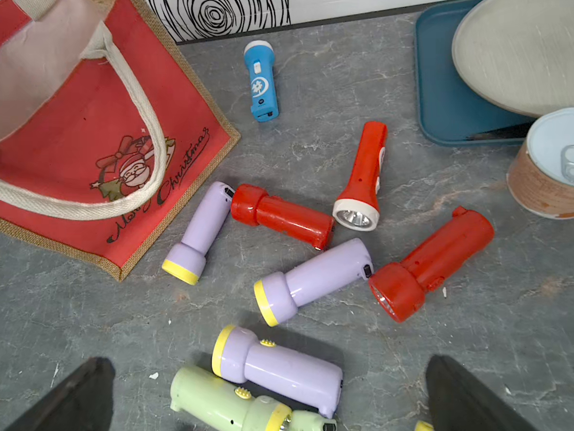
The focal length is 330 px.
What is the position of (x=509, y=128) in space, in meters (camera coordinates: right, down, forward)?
(0.244, -0.091, 0.364)

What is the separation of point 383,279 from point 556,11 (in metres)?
0.376

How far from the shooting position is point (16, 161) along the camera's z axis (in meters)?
0.250

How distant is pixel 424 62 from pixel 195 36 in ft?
1.496

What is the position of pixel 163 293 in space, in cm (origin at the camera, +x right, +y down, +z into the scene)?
(-15.7, 9.1, 41.0)

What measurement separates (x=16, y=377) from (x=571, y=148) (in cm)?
66.3

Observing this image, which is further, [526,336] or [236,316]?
[236,316]

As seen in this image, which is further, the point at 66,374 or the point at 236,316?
the point at 66,374

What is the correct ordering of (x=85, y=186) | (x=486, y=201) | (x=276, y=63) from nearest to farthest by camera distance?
(x=85, y=186), (x=486, y=201), (x=276, y=63)

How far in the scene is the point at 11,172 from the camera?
252 millimetres

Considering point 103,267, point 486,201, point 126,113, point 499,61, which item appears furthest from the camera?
point 103,267

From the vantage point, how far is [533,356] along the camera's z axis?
0.963 feet

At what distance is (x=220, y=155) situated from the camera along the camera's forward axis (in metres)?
0.462

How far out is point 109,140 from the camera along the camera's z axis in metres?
0.302

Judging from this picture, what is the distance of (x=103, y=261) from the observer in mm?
425

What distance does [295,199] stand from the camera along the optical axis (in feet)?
1.352

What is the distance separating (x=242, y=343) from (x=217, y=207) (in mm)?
153

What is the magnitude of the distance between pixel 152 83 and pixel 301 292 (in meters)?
0.251

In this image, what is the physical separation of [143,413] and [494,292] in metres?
0.377

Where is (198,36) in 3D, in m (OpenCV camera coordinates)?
(-0.184, -0.345, 0.635)

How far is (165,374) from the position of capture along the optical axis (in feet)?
1.221

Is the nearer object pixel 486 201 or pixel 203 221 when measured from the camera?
pixel 486 201

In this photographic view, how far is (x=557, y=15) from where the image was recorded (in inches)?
15.25
